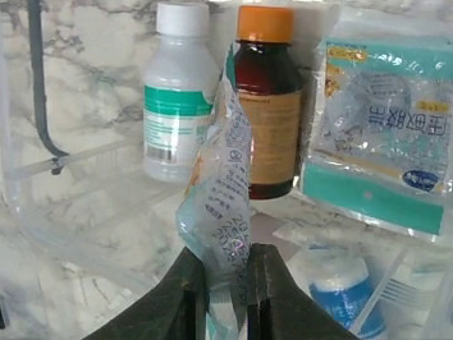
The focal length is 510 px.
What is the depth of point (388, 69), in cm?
22.5
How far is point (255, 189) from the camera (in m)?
0.272
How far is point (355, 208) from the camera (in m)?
0.269
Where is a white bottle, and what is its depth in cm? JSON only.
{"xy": [182, 74], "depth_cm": 27.3}
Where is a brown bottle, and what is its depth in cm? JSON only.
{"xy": [268, 77], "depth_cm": 25.3}
